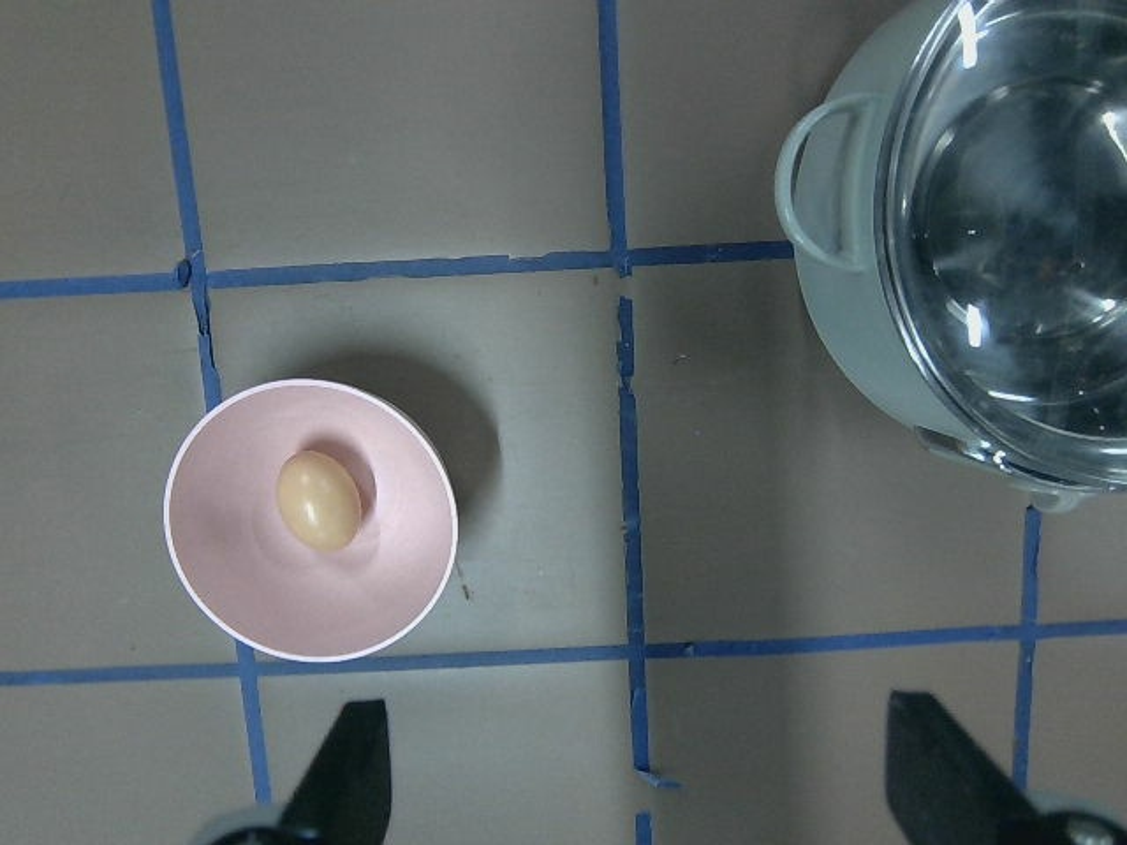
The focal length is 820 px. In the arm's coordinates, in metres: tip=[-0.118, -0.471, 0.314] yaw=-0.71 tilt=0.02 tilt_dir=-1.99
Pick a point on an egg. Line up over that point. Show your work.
Egg: at (319, 502)
Going straight down, the gripper lands at: (590, 450)
Gap right in the image ~ -0.148 m
Gap up in the image ~ -0.019 m
Image right, in the arm's axes = (cos(yaw), sin(yaw)) = (cos(-0.71), sin(-0.71)) = (0.758, -0.652)
Image up, in the arm's axes = (-sin(yaw), cos(yaw)) = (0.652, 0.758)
Move = gap right * image right + gap up * image up = -0.148 * (0.758, -0.652) + (-0.019) * (0.652, 0.758) = (-0.125, 0.082) m
Goal = tip + move = (-0.118, -0.471) + (-0.125, 0.082) = (-0.243, -0.389) m
Distance to move = sqrt((-0.125)**2 + 0.082**2) = 0.149 m
Already lined up (within 0.02 m)? 0.149 >= 0.02, so no
